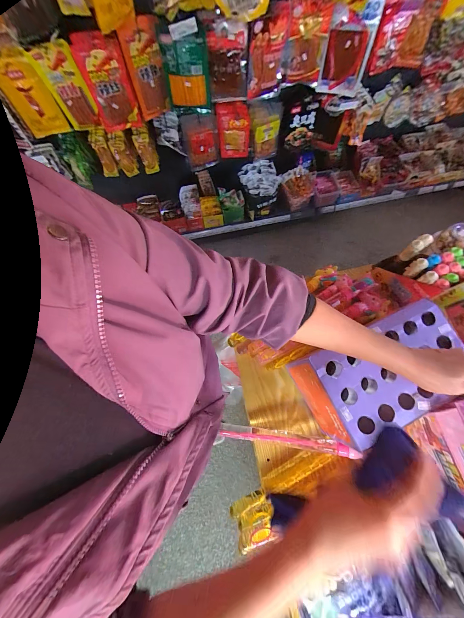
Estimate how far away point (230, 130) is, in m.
1.306
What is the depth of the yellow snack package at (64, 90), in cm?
104.4
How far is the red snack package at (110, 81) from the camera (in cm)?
104.9
